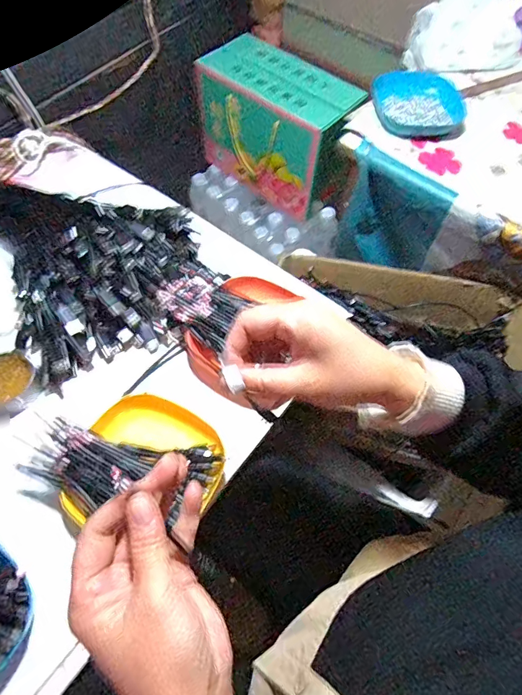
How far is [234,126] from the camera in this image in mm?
879

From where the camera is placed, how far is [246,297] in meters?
0.487

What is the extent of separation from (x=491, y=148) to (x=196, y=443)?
2.056 ft

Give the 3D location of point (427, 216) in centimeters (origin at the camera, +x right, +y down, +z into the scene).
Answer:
(26.2, -20.6, 64.4)

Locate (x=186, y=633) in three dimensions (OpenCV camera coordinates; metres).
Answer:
(-0.040, 0.154, 0.220)

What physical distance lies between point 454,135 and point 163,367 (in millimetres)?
565

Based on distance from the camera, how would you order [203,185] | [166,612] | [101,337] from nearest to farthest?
[166,612]
[101,337]
[203,185]

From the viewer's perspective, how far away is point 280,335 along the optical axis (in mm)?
278

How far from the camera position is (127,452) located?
40.9 centimetres

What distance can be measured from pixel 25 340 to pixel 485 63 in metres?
0.808

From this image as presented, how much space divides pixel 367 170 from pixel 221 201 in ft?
1.514

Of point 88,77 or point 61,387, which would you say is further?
point 88,77

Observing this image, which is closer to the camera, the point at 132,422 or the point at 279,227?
the point at 132,422

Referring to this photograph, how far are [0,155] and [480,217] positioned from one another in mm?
707

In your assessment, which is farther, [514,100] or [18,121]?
[514,100]

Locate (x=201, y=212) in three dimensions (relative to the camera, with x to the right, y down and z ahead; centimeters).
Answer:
(-15.2, -34.4, 104.0)

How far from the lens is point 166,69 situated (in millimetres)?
869

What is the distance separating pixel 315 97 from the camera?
79.4cm

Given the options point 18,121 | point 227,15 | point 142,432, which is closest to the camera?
point 142,432

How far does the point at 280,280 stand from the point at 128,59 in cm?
52.5

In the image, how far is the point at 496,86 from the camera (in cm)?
68.3

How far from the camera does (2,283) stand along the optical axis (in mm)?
521

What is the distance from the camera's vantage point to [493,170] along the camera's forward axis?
2.034 feet
